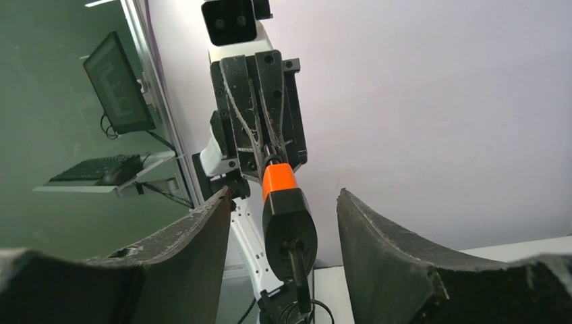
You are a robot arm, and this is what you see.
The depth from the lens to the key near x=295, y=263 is 13.0 centimetres.
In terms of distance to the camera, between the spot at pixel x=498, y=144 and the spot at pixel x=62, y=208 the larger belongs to the spot at pixel x=62, y=208.
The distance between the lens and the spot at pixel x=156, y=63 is 71.6 centimetres.
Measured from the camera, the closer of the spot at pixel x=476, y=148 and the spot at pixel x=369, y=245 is the spot at pixel x=369, y=245.
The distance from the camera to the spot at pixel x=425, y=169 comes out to 77.0 centimetres.
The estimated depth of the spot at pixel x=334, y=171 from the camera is 79.4 centimetres.
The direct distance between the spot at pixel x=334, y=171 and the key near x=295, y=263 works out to 67.5 centimetres.
